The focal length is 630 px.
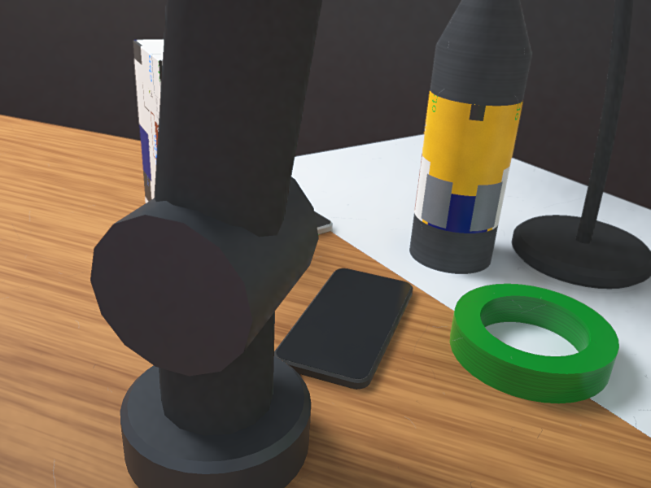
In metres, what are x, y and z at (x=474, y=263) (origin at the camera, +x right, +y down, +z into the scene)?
(0.131, 0.018, 0.556)

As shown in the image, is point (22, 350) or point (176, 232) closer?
point (176, 232)

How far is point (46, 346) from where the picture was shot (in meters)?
0.432

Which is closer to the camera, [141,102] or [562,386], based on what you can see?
[562,386]

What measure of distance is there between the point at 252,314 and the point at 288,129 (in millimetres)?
77

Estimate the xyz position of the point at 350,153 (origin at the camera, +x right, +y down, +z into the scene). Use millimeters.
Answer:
(33, -121, 841)

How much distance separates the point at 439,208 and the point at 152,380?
0.287 m

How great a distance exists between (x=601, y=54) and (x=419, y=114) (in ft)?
0.935

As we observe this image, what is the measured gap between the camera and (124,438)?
32.3 cm

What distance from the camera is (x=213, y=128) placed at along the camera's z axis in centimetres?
24.5

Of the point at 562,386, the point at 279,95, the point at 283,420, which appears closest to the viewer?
the point at 279,95

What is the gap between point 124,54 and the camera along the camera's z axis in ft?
3.956

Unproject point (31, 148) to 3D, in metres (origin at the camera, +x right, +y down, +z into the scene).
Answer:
(-0.366, -0.119, 0.788)

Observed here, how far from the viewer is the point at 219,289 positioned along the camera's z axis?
0.260 m

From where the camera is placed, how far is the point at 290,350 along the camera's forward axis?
1.415 feet

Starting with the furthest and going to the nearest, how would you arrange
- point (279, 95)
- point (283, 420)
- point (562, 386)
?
point (562, 386)
point (283, 420)
point (279, 95)

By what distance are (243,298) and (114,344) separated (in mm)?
219

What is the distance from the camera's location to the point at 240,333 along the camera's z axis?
0.872ft

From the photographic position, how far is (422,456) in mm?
362

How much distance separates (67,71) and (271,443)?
1159 millimetres

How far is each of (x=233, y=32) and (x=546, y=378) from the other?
0.293 m

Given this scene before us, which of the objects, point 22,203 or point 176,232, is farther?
point 22,203

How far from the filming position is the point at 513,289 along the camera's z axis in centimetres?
49.1
